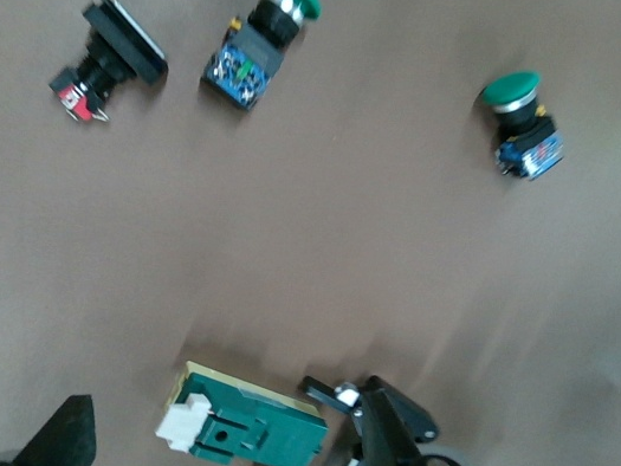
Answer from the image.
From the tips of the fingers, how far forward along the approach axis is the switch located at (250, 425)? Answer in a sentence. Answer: Along the gripper's pointing direction, the switch located at (250, 425) lies ahead of the fingertips by 13.8 centimeters.
